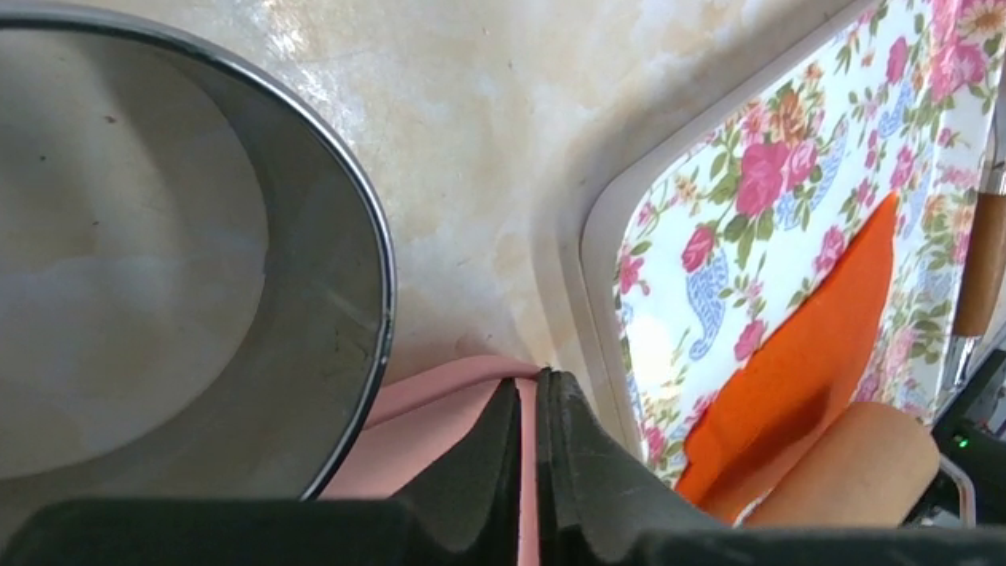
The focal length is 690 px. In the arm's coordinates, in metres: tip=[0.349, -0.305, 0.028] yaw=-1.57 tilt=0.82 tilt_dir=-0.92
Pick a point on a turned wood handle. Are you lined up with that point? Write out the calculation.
Turned wood handle: at (992, 224)
Spot straight below the gripper: (511, 373)
Offset right in the image ≈ 0.292 m
Offset up in the image ≈ -0.020 m (as if seen from straight overhead; perspective puts the point's pixel above the landing spot)
Image right, in the arm's axes = (cos(yaw), sin(yaw)) = (cos(-1.57), sin(-1.57)) = (0.001, -1.000)
Image up, in the arm's axes = (-sin(yaw), cos(yaw)) = (1.000, 0.001)
Move = offset right × image right + offset up × image up = 0.292 × (0.001, -1.000) + (-0.020) × (1.000, 0.001) = (-0.020, -0.292) m
Goal = tip + move = (0.349, -0.305) + (-0.020, -0.292) = (0.329, -0.597) m
Distance to move = √((-0.020)² + (-0.292)²) = 0.293 m
Lined up (within 0.02 m)? 0.293 ≥ 0.02, so no
